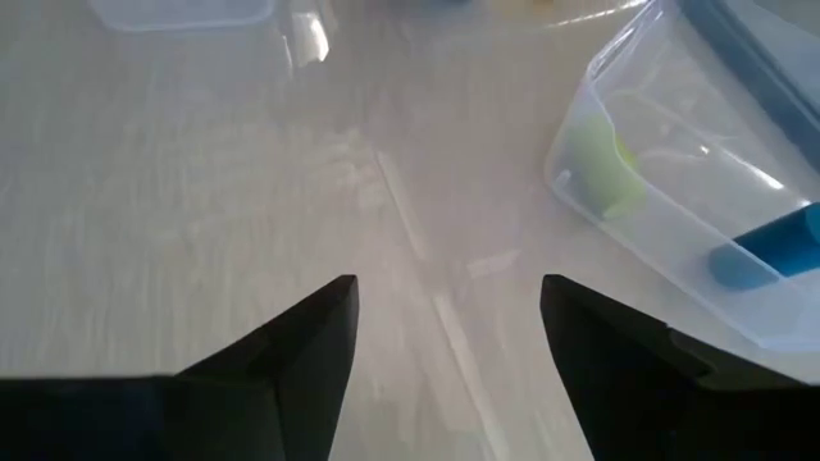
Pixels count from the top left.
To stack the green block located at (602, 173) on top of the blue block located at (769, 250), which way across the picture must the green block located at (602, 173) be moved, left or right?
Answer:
right
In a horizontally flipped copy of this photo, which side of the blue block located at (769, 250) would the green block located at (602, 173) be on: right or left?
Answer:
right
